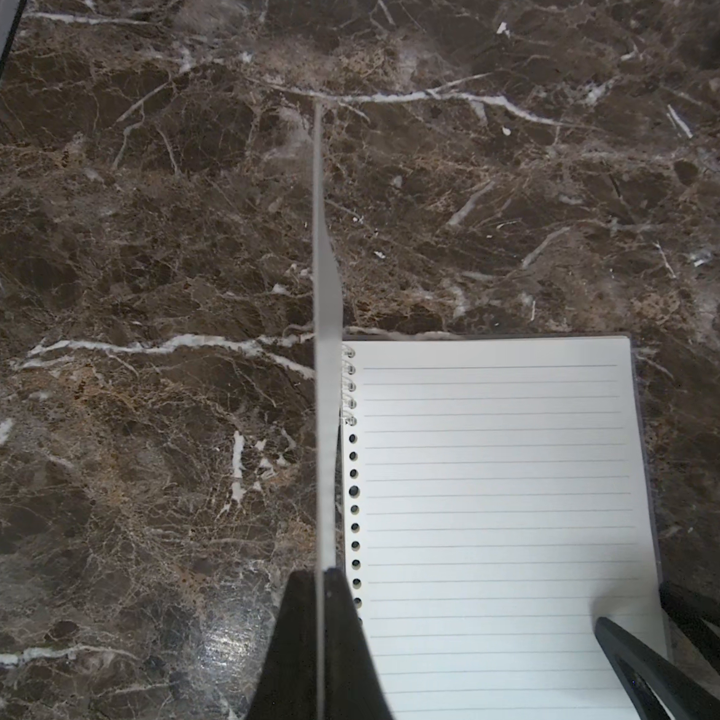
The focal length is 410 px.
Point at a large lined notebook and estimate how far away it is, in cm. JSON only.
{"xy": [500, 535], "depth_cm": 24.2}
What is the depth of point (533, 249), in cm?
26.9
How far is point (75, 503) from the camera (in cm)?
25.0
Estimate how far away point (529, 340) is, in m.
0.259
